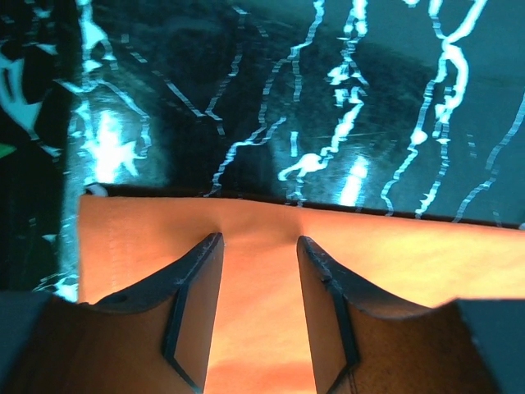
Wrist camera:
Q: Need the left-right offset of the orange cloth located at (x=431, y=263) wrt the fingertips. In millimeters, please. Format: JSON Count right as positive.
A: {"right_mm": 103}
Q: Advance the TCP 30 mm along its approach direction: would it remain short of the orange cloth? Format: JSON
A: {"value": false}
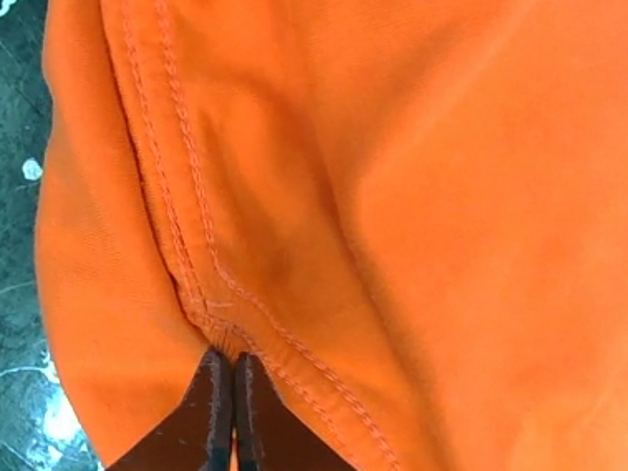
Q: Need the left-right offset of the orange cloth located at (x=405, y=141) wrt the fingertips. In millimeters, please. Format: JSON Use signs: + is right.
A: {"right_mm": 36}
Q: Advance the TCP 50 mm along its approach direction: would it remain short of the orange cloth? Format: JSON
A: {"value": false}
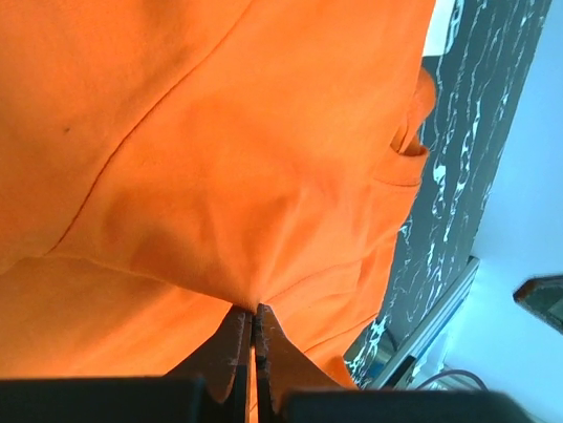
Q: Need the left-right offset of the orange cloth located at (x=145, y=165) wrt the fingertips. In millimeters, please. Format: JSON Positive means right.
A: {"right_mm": -30}
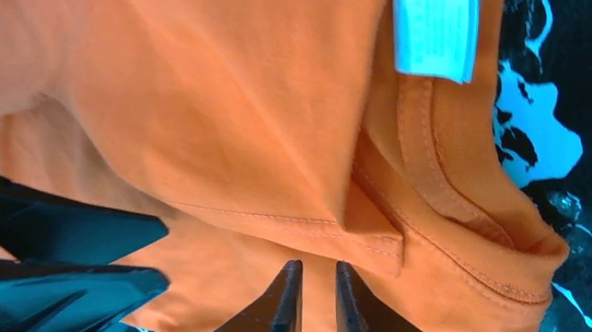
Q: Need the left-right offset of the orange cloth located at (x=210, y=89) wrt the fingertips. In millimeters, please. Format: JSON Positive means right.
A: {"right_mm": -44}
